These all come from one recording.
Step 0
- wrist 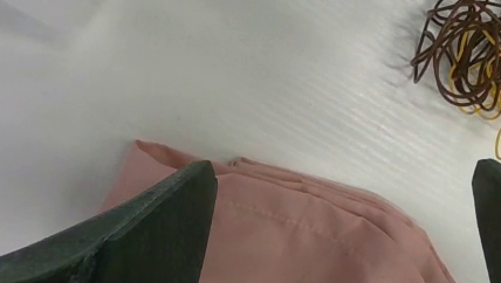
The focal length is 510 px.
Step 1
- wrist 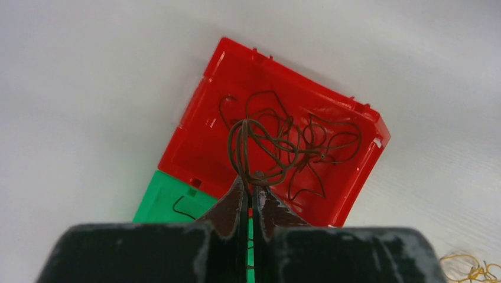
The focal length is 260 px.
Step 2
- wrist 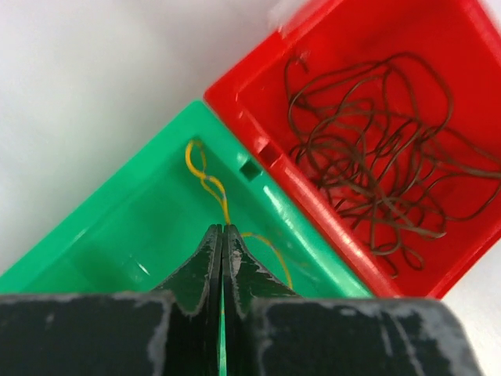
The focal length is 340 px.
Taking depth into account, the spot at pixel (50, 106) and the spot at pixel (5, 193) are 2.2 inches apart.
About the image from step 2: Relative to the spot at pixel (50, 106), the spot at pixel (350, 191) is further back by 1.2 inches.
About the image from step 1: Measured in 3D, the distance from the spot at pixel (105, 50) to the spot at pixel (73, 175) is 5.7 inches.
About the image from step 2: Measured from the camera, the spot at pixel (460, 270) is 7.7 inches away.
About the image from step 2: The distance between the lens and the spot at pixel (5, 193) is 7.2 inches.
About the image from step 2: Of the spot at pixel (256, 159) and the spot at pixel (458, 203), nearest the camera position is the spot at pixel (256, 159).
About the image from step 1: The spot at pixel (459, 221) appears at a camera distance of 11.3 inches.
